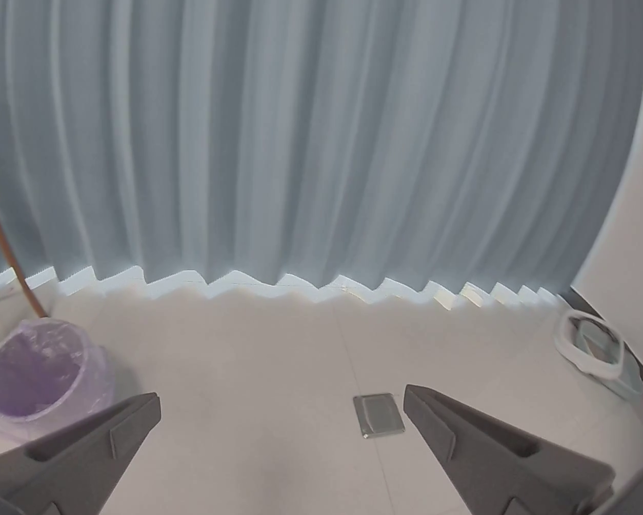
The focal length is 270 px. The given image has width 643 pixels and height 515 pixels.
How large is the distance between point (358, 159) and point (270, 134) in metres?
0.258

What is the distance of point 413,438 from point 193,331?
0.678 m

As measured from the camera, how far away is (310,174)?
0.775 m

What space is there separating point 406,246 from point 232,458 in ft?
2.768

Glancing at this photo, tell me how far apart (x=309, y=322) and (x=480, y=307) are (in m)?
0.796

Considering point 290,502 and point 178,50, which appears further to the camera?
point 178,50

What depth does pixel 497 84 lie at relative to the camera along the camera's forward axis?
0.670 m

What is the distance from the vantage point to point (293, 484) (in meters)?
0.434

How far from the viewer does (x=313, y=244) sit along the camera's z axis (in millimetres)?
895

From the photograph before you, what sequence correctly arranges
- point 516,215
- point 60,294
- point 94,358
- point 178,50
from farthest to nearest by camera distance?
point 516,215 → point 60,294 → point 178,50 → point 94,358

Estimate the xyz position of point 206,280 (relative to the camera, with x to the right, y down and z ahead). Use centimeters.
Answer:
(-39.1, 7.9, 85.1)

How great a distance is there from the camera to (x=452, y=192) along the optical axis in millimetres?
858

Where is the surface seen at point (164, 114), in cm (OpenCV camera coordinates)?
(-41.7, -40.0, 60.0)

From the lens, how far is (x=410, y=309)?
3.311 feet

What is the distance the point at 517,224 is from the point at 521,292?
48.8cm

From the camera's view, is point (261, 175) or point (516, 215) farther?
point (516, 215)

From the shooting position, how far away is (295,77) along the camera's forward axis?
590 mm

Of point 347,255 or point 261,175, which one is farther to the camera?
point 347,255

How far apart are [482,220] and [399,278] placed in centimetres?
38.6

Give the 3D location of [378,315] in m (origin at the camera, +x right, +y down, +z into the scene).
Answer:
(0.208, 0.206, 0.945)

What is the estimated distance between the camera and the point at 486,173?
82.5 cm

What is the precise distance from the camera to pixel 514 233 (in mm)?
997

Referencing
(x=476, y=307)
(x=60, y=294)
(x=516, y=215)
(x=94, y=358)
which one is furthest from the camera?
(x=476, y=307)
